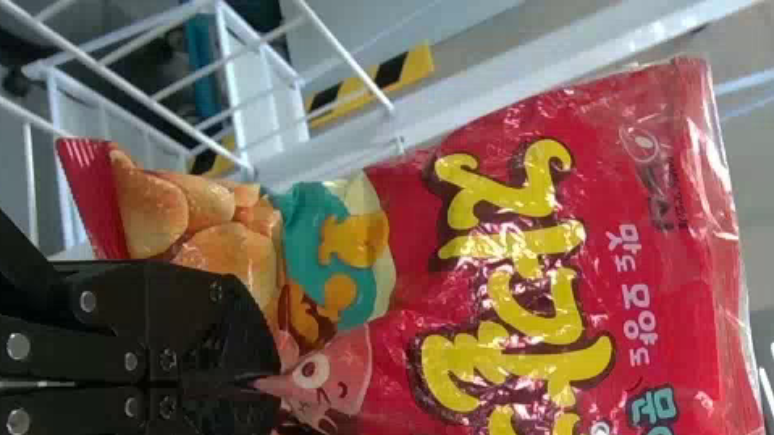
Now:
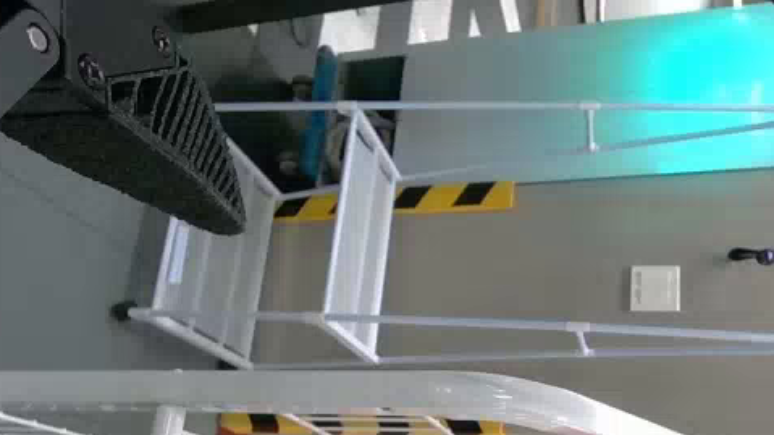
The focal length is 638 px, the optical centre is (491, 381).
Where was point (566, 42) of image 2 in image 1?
out of view
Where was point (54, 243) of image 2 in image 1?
out of view
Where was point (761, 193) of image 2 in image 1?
out of view
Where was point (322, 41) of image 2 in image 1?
out of view
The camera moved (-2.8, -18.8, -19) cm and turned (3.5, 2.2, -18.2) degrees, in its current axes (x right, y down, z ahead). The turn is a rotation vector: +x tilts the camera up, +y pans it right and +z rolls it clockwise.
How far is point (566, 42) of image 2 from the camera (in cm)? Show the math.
Match in image 1: out of view, so can't triangulate
Depth ≈ 189.9 cm
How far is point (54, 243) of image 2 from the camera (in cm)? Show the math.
Match in image 1: out of view, so can't triangulate
Depth ≈ 124.8 cm
